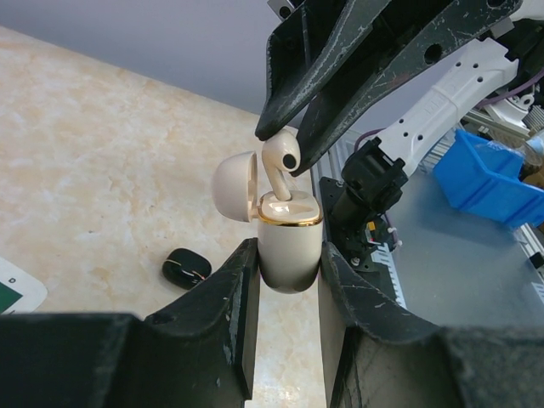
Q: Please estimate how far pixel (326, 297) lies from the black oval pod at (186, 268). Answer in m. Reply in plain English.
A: Just about 0.335 m.
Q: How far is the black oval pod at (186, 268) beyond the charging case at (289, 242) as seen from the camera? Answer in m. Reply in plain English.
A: 0.302 m farther.
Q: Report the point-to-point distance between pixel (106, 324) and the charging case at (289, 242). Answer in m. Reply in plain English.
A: Roughly 0.086 m.
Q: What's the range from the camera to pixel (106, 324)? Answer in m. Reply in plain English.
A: 0.035 m.
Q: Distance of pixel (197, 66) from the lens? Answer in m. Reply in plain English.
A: Approximately 0.746 m.
